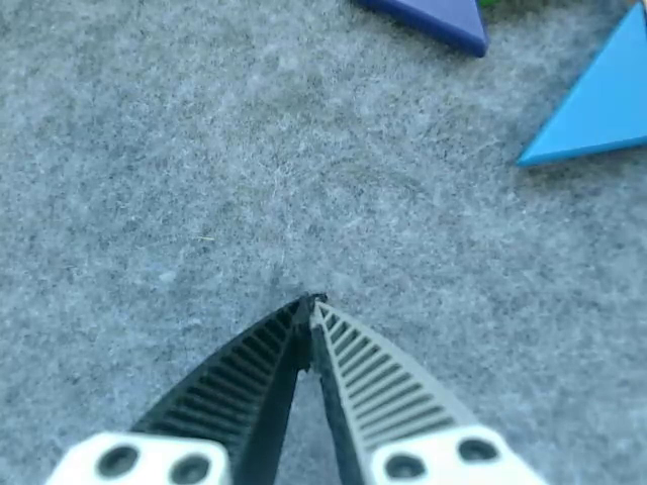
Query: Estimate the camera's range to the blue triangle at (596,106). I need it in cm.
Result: About 11.5cm
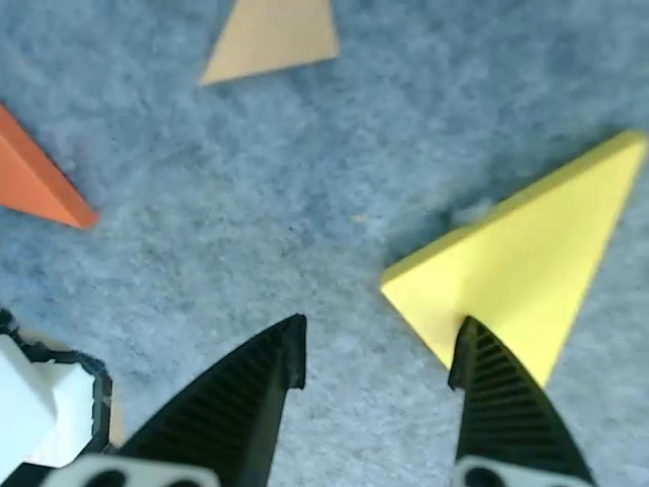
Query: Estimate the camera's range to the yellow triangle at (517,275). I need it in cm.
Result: About 11.5cm
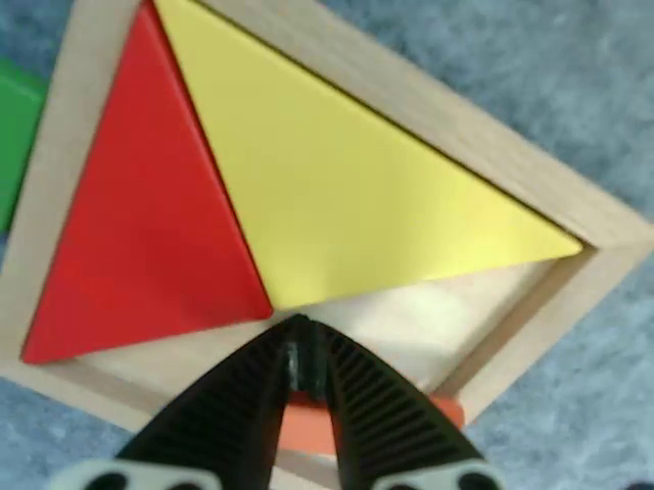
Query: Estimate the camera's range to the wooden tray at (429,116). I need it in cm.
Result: About 8.6cm
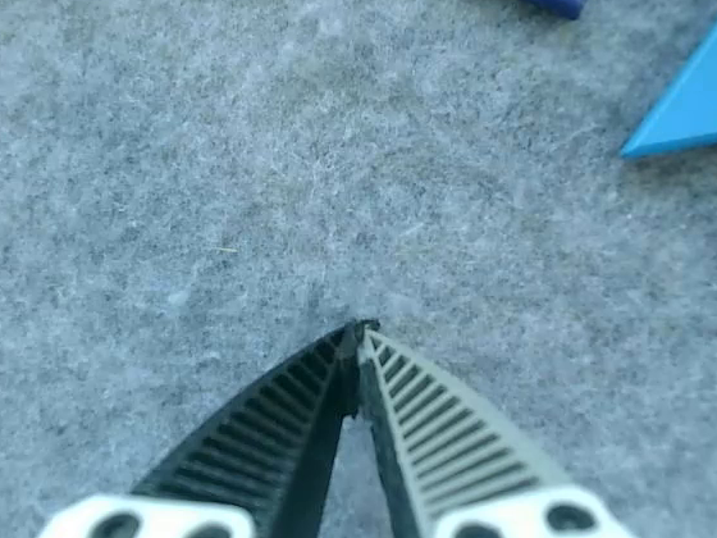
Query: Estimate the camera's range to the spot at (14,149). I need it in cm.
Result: About 16.8cm
